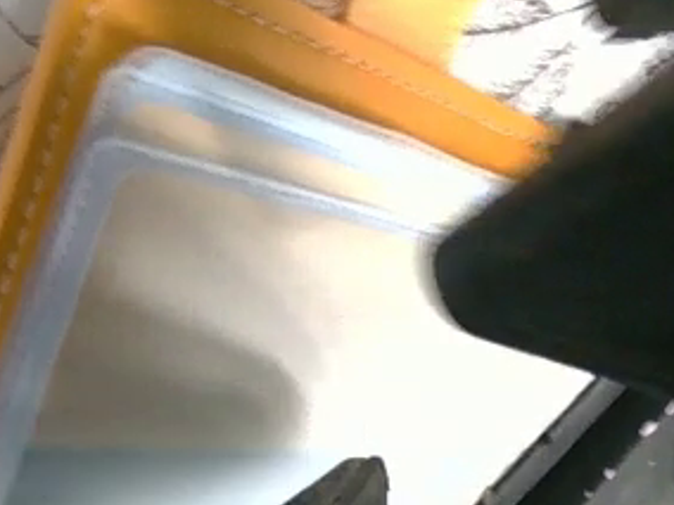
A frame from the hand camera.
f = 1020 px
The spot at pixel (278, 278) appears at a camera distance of 16 cm.
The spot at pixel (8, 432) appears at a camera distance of 14 cm.
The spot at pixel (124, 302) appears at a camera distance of 14 cm.
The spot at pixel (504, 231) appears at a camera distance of 10 cm.
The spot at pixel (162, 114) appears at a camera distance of 13 cm.
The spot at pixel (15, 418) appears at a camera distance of 14 cm.
